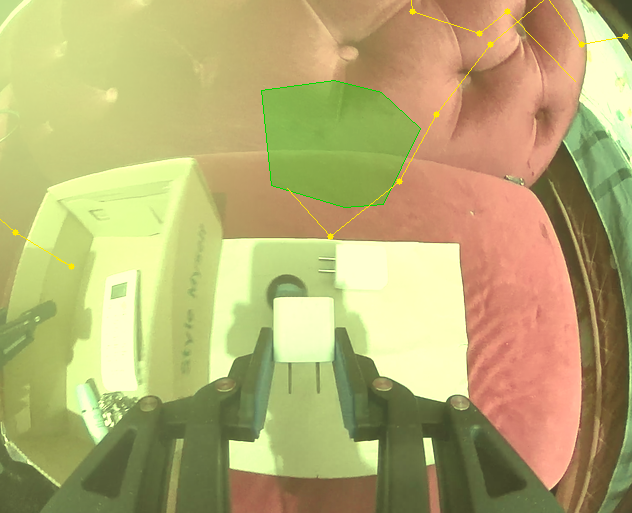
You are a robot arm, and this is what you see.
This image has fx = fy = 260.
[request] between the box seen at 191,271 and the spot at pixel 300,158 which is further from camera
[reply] the spot at pixel 300,158
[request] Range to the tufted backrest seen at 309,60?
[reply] approx. 255 mm
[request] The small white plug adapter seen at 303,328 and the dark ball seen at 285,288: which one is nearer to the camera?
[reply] the small white plug adapter
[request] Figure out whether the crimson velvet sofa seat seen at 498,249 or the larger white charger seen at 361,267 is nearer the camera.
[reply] the larger white charger
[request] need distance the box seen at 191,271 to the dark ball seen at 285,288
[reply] approx. 81 mm
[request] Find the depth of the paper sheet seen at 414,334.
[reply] approx. 242 mm
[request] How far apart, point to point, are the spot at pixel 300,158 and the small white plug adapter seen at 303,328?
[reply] approx. 291 mm
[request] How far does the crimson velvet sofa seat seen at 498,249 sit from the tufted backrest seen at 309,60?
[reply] approx. 349 mm
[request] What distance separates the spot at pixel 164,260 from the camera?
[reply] approx. 146 mm
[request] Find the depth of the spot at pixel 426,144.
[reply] approx. 348 mm
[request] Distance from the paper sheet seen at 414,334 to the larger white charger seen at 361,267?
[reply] approx. 89 mm
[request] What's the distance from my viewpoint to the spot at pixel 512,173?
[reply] approx. 372 mm
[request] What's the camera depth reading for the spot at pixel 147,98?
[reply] approx. 263 mm
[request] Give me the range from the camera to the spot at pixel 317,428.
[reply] approx. 200 mm
